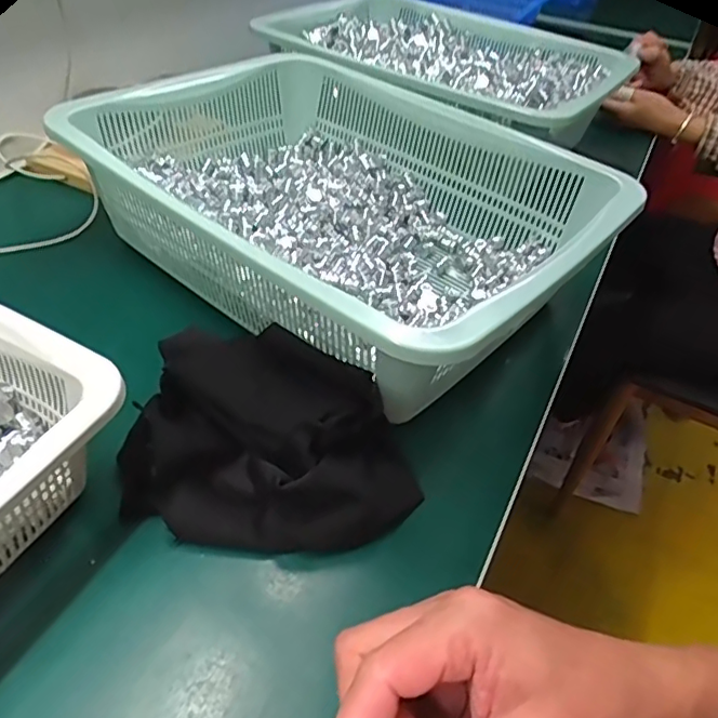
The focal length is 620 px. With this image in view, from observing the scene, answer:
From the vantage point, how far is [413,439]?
0.460 meters

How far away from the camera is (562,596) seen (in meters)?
1.385

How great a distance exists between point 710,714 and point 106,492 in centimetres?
33.8

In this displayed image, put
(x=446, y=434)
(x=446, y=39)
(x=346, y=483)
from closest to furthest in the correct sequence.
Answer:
(x=346, y=483) < (x=446, y=434) < (x=446, y=39)

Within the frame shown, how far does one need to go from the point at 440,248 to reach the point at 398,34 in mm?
465

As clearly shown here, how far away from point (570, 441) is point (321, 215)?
106.8 centimetres

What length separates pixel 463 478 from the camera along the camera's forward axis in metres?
0.481

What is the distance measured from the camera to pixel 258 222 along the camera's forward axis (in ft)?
1.903

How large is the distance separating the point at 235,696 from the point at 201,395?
0.562ft

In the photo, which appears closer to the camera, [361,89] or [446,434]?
[446,434]

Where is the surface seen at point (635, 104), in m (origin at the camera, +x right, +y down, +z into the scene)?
(0.448, -0.413, 0.998)

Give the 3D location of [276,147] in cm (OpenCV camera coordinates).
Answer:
(-9.6, -24.5, 71.4)

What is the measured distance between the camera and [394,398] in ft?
1.386

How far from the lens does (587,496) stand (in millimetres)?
1484

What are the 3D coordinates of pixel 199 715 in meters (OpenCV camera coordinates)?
(-0.078, 0.175, 0.302)

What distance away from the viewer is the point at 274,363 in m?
0.383

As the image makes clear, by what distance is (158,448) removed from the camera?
1.155 feet

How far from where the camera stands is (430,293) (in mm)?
548

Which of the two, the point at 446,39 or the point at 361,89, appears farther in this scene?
the point at 446,39

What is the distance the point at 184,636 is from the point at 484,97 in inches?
24.23

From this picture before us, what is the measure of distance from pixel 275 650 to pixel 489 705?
0.129 m

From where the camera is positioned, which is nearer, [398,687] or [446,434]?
[398,687]

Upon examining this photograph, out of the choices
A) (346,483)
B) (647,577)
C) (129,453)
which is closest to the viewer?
(346,483)
